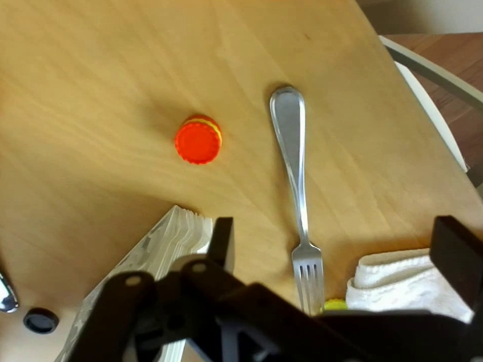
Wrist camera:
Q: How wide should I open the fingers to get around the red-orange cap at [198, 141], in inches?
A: 1.3
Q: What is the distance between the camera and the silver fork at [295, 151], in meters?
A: 0.273
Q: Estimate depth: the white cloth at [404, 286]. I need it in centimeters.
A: 31.9
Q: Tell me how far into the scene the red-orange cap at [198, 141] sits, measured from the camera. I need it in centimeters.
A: 26.0
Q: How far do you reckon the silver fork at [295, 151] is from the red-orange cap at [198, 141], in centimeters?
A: 7.1
